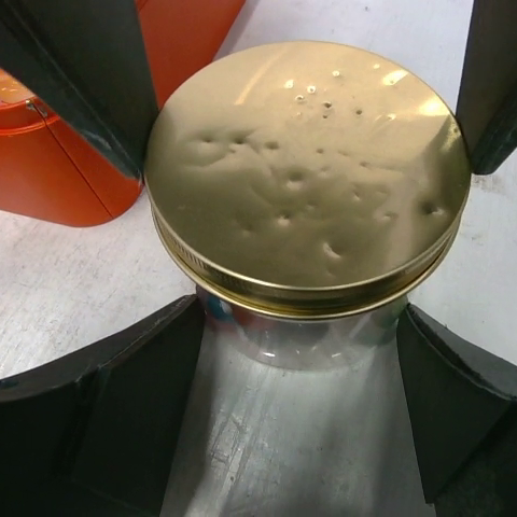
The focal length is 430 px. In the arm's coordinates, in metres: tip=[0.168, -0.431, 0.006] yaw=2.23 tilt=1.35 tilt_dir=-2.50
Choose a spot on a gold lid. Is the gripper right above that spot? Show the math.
Gold lid: pixel (308, 166)
Going straight down, the gripper lands at: (298, 312)
Gap right in the picture: about 0.002 m
Gap up in the picture: about 0.014 m
Picture right, in the arm's axes = (cos(yaw), sin(yaw)) = (cos(2.23), sin(2.23)) = (-0.612, 0.790)
Picture up, in the arm's axes = (-sin(yaw), cos(yaw)) = (-0.790, -0.612)
Move = gap right * picture right + gap up * picture up = 0.002 * (-0.612, 0.790) + 0.014 * (-0.790, -0.612) = (-0.012, -0.007) m
New position = tip + move = (0.168, -0.431) + (-0.012, -0.007) = (0.156, -0.438) m
Length of the move = sqrt((-0.012)^2 + (-0.007)^2) = 0.014 m
Lined up (within 0.02 m)? 0.014 < 0.02, so yes
